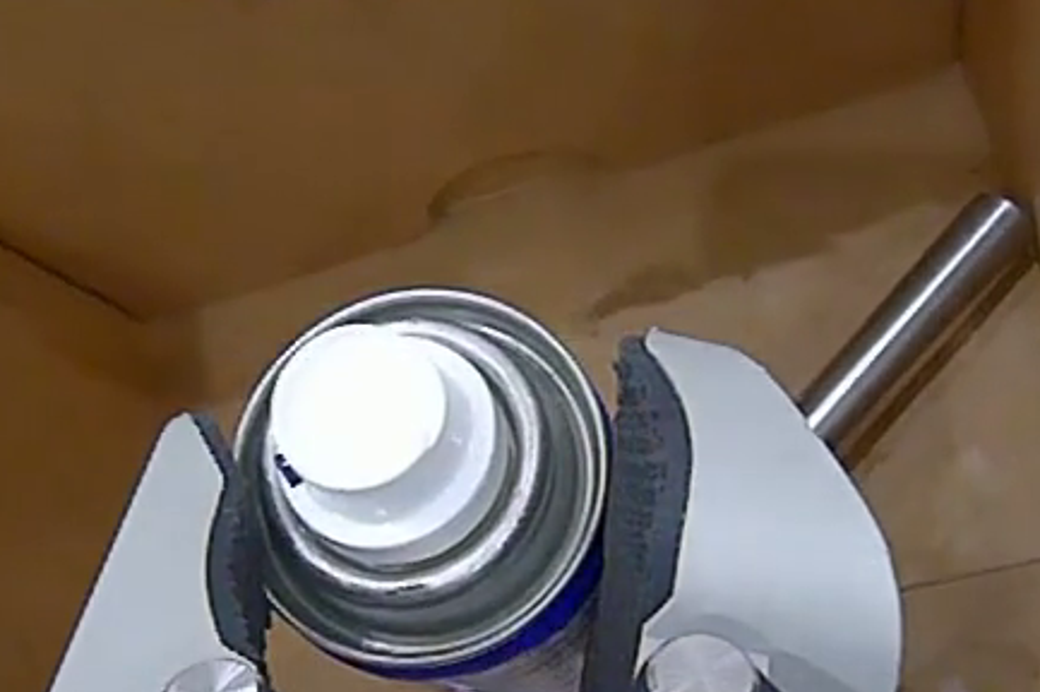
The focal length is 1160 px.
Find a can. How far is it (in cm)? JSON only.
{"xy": [423, 448], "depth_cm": 10.0}
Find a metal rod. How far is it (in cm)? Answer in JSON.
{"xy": [990, 246], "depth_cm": 24.3}
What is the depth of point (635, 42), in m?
0.230
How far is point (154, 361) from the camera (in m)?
0.299
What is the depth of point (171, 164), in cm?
24.6
